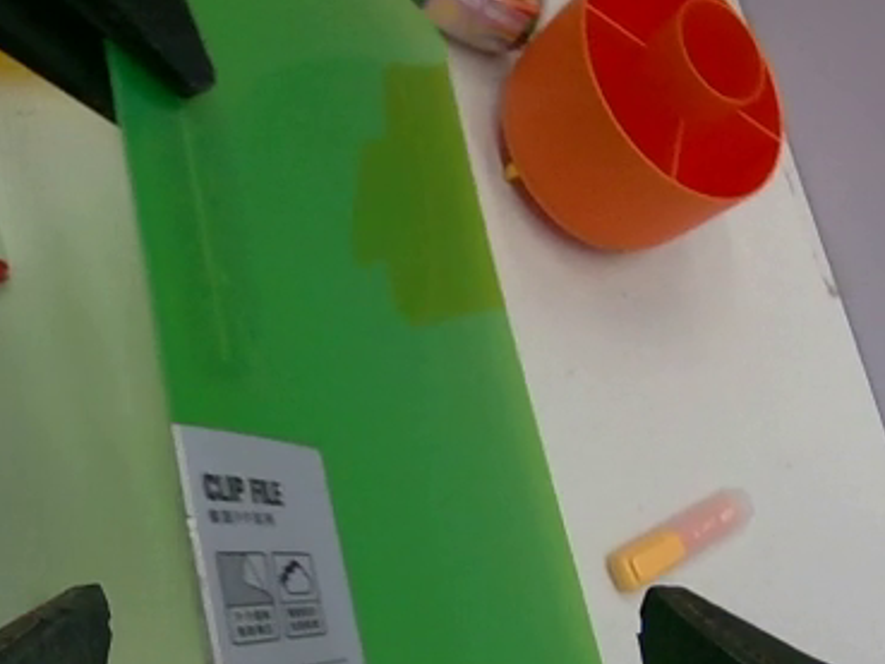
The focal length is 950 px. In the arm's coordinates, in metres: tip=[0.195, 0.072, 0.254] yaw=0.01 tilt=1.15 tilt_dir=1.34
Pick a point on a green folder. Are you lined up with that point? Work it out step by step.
Green folder: at (320, 269)
Going straight down, the gripper lands at: (256, 638)
Error right in the image ≈ 0.028 m
Error up in the image ≈ 0.102 m
Image right, in the arm's axes = (cos(yaw), sin(yaw)) = (cos(0.01), sin(0.01)) = (1.000, 0.010)
Image up, in the arm's axes = (-sin(yaw), cos(yaw)) = (-0.010, 1.000)
Move = error right × image right + error up × image up = 0.028 × (1.000, 0.010) + 0.102 × (-0.010, 1.000) = (0.027, 0.102) m
Target = tip + move = (0.195, 0.072) + (0.027, 0.102) = (0.222, 0.174) m
Length of the move = √(0.027² + 0.102²) = 0.106 m
Lined up (within 0.02 m)? 0.106 ≥ 0.02, so no
